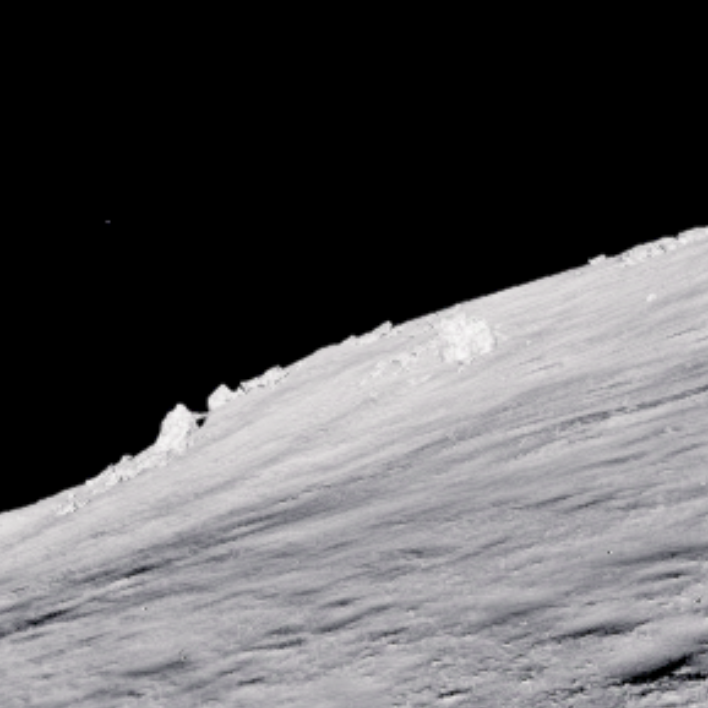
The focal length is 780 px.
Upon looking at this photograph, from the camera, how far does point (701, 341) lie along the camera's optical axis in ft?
87.2

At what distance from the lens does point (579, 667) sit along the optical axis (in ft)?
19.4

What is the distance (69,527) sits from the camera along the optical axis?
43652 mm

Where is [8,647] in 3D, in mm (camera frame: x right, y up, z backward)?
(-6688, -5716, -13765)

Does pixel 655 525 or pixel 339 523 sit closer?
pixel 655 525

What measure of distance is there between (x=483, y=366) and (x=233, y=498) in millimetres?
14986

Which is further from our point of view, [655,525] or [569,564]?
[655,525]

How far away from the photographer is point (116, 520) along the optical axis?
1545 inches

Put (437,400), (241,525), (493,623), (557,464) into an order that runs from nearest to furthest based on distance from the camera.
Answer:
1. (493,623)
2. (557,464)
3. (241,525)
4. (437,400)

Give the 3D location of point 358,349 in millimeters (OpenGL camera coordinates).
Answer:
(60, -45, -58880)

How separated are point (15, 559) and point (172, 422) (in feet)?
63.4

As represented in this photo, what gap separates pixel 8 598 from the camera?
24241mm

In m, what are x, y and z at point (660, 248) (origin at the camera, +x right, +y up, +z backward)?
(18.18, 5.81, -53.04)

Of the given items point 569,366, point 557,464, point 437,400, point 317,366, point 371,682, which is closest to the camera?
point 371,682

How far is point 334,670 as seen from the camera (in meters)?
7.32

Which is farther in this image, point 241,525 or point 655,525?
point 241,525

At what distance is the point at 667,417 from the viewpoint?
54.5ft

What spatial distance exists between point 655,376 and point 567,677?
18.7m

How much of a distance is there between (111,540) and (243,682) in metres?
27.4

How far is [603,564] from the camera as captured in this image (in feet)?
27.6

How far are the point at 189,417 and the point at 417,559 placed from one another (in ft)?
158

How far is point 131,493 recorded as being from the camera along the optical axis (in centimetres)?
4627

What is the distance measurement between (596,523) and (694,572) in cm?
280
